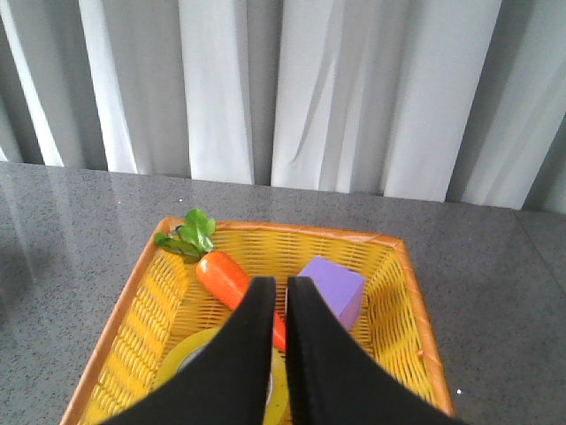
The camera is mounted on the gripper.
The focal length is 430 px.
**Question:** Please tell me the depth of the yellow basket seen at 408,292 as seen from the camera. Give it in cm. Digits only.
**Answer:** 44.7

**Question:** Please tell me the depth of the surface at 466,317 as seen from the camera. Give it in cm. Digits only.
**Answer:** 50.8

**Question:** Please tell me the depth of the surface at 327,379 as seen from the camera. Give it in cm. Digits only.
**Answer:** 6.8

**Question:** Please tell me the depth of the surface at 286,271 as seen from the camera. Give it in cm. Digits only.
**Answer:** 51.8

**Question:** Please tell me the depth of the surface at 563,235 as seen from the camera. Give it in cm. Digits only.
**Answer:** 64.4

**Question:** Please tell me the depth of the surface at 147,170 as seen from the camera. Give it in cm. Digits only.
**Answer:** 71.8

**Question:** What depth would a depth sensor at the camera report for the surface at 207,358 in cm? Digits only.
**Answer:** 7.4

